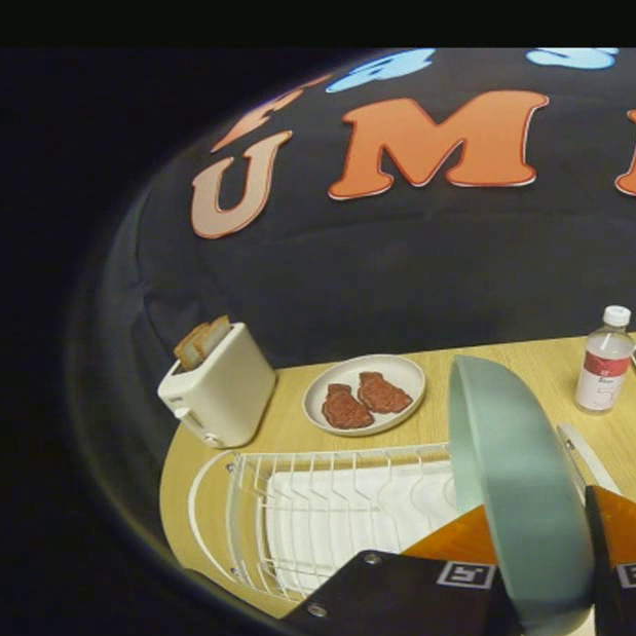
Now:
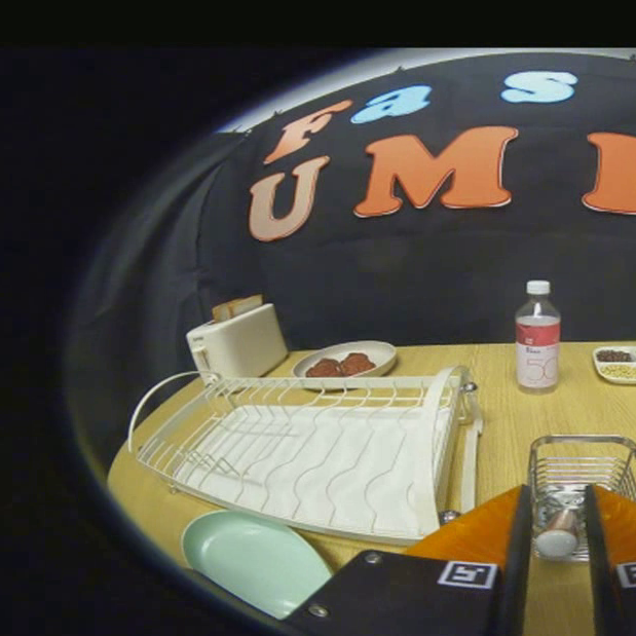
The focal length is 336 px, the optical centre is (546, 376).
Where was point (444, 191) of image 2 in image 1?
[451, 166]
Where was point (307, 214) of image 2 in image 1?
[264, 200]
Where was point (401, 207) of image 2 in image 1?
[392, 185]
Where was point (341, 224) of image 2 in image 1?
[312, 210]
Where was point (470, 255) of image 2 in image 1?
[483, 242]
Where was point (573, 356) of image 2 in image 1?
hidden
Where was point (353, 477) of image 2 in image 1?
hidden
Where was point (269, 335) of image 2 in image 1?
[252, 365]
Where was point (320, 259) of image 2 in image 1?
[288, 255]
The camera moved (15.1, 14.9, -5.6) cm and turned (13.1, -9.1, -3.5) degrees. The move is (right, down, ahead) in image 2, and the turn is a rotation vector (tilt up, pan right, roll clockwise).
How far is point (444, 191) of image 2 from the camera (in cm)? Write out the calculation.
Same point in image 1: (451, 166)
Lens distortion: too large to triangulate
Depth ≈ 56.6 cm
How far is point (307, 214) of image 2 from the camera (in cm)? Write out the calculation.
Same point in image 1: (264, 200)
Lens distortion: too large to triangulate
Depth ≈ 55.0 cm
